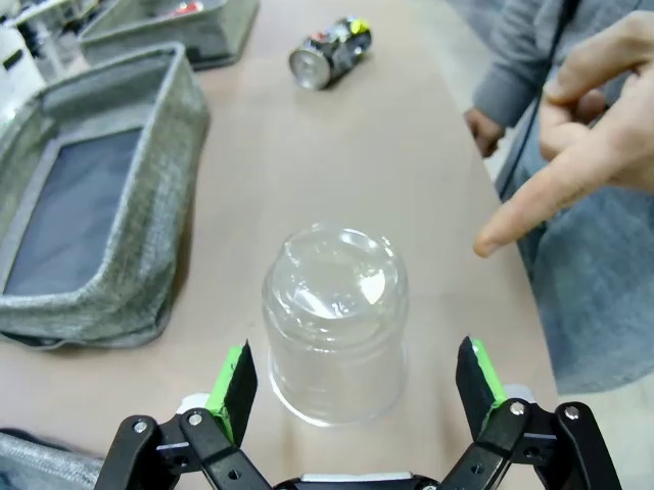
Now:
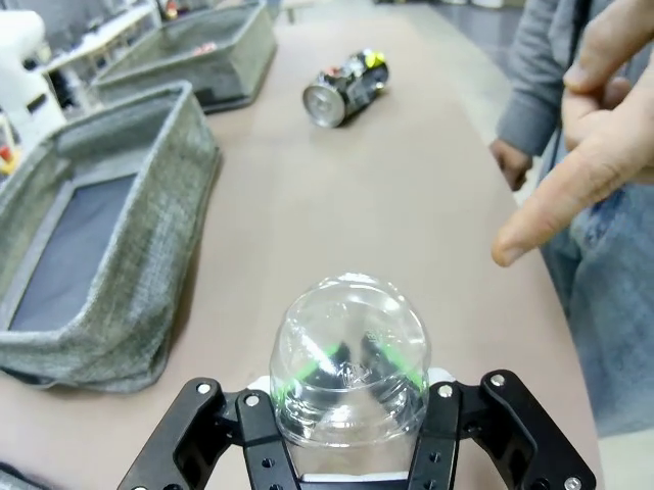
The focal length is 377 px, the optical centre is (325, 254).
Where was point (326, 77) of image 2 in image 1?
[313, 42]
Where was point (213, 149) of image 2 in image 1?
[202, 108]
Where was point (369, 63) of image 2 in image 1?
[354, 30]
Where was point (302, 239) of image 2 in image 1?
[293, 198]
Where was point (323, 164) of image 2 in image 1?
[309, 126]
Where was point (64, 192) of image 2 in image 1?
[50, 151]
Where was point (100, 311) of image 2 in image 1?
[114, 271]
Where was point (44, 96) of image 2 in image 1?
[20, 52]
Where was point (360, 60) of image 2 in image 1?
[345, 27]
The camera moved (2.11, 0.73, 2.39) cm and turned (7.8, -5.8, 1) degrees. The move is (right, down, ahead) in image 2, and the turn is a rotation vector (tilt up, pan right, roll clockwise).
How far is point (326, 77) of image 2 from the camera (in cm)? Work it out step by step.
Same point in image 1: (313, 42)
Lens distortion: too large to triangulate
Depth ~ 36.5 cm
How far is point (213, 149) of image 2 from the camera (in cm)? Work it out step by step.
Same point in image 1: (202, 108)
Lens distortion: too large to triangulate
Depth ~ 35.5 cm
